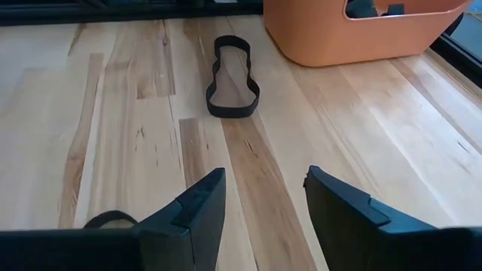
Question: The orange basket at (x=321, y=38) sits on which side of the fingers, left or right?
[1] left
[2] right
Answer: 2

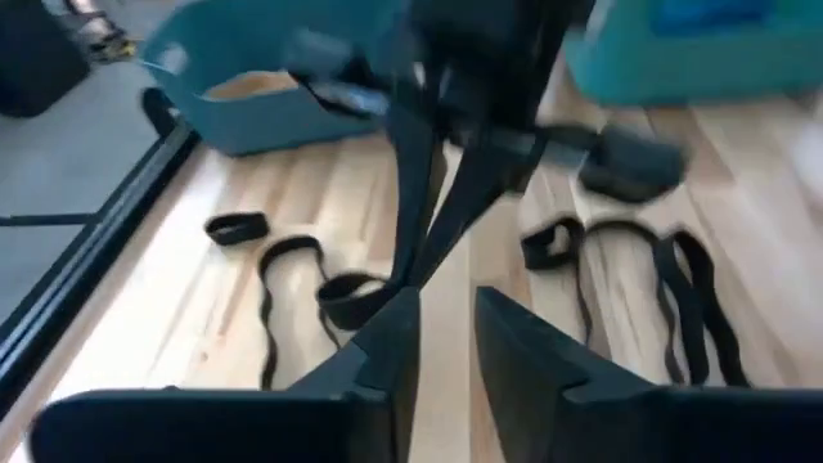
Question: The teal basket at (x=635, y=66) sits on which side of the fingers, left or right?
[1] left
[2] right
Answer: 2

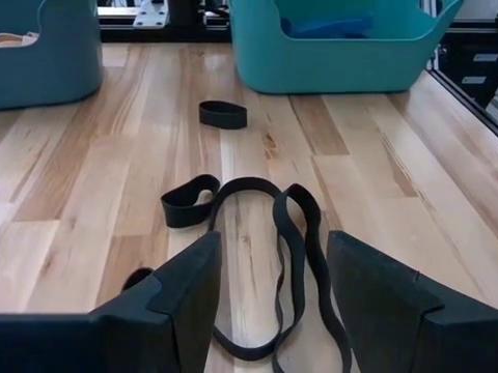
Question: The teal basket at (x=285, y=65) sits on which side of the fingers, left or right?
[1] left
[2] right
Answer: 2

